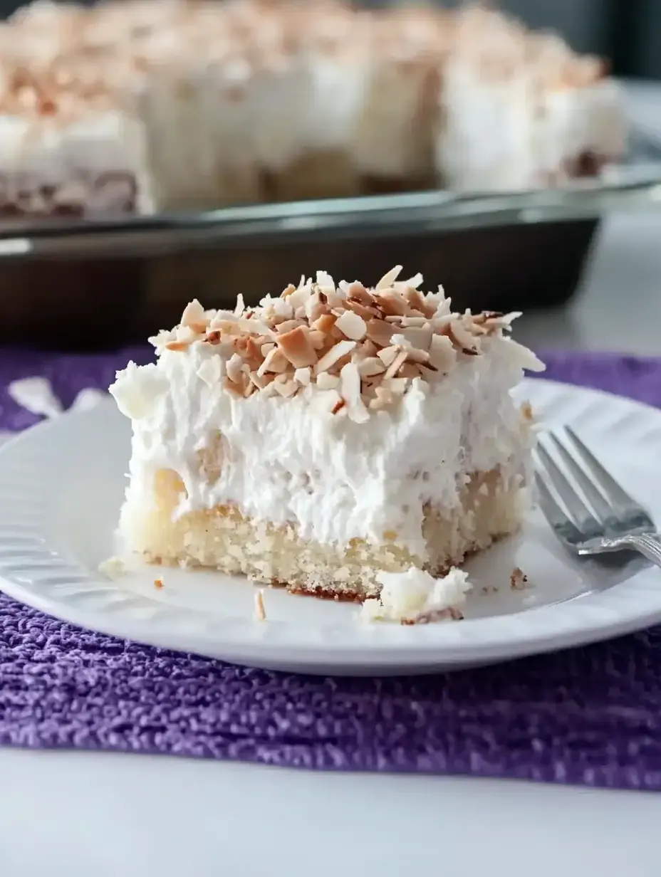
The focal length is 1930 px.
* **range to the fork tine at (584, 481) (metres):** 0.43
* **object length the cake crumb at (417, 597) (metres):** 0.02
* **camera depth of the cake layer at (309, 554) (metres):** 0.40
